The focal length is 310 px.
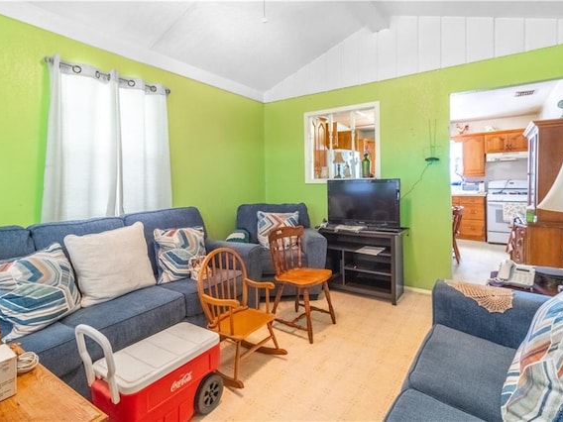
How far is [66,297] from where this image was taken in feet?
6.17

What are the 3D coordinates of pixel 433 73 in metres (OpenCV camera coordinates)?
(1.60, -1.45, 3.28)

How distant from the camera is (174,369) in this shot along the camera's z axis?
1535 mm

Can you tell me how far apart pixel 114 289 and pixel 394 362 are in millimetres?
1999

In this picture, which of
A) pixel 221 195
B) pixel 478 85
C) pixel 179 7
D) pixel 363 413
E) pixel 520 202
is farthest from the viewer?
pixel 520 202

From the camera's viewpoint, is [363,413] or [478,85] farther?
[478,85]

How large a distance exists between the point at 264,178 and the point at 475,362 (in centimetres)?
356

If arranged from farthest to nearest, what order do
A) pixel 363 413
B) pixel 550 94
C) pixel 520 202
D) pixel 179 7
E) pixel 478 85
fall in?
1. pixel 520 202
2. pixel 550 94
3. pixel 478 85
4. pixel 179 7
5. pixel 363 413

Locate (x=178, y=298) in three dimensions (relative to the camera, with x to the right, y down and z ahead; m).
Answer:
(-0.73, 0.63, 2.22)

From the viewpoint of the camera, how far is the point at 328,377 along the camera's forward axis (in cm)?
202

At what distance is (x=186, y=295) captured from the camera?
7.48ft

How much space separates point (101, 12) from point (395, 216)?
3231 millimetres

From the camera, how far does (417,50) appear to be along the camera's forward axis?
332cm

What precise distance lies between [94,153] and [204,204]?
4.27ft

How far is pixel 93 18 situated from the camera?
2.48 meters

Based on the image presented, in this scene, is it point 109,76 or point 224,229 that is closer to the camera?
point 109,76

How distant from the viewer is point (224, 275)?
253cm

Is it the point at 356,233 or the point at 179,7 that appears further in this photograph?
the point at 356,233

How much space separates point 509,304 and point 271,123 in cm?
364

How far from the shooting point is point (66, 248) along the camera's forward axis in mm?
2109

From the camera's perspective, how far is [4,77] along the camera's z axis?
2.15m

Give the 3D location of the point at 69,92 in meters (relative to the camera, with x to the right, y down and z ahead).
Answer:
(-1.65, -0.92, 2.42)

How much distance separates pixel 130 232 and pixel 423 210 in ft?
9.68
